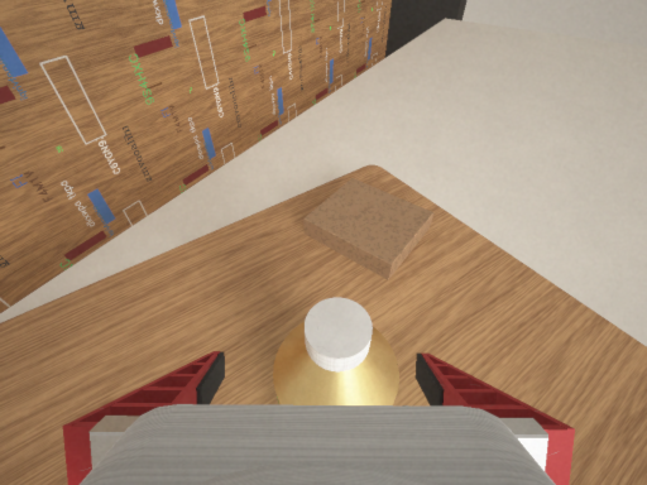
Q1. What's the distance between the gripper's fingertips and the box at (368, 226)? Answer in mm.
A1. about 258 millimeters

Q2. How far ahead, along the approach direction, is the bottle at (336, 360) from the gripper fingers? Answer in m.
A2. about 0.021 meters

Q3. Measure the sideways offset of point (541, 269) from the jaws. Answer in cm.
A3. 23.2 centimeters right

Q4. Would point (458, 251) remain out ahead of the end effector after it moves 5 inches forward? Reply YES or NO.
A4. YES

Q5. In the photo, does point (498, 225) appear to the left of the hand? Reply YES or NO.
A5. NO

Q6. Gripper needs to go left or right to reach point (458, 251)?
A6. right

